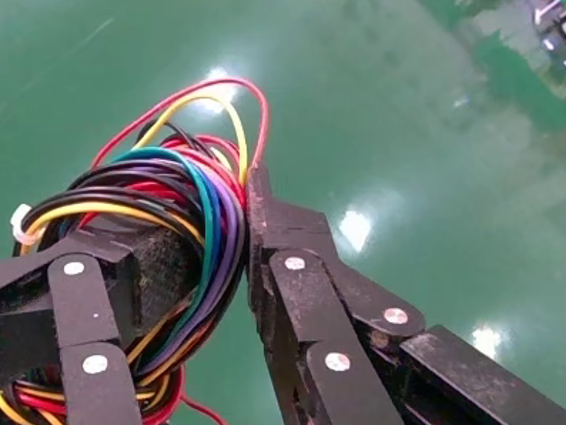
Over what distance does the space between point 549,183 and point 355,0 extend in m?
1.49

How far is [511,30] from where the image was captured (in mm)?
4487

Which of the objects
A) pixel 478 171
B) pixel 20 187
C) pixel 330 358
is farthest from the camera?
pixel 478 171

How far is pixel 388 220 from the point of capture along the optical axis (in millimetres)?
2446

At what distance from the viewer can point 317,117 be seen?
7.976ft

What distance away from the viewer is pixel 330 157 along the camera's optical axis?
7.786 ft

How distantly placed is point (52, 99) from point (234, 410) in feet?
3.01

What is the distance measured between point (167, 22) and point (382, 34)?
1.48 m

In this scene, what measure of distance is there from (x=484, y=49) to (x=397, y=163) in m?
1.71

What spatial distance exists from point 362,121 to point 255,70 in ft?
1.92

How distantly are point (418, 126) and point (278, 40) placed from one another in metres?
0.85

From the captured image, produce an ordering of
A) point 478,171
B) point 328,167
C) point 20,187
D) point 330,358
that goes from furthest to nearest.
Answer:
point 478,171 > point 328,167 > point 20,187 > point 330,358

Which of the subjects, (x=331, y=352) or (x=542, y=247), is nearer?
(x=331, y=352)

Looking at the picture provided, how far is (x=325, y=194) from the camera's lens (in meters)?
2.25

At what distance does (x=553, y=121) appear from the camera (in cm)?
418.1

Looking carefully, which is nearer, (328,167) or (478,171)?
(328,167)

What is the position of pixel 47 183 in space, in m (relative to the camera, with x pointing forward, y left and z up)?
(1.452, 0.573, 0.070)

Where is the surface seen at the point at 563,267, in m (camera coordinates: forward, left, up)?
(3.252, -1.339, -0.258)

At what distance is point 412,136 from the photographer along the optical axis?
9.508 feet

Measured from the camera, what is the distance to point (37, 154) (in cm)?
146.7

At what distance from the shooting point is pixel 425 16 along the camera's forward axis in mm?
3662

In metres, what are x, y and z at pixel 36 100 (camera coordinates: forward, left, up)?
(1.535, 0.642, 0.291)

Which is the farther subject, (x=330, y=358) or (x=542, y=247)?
(x=542, y=247)
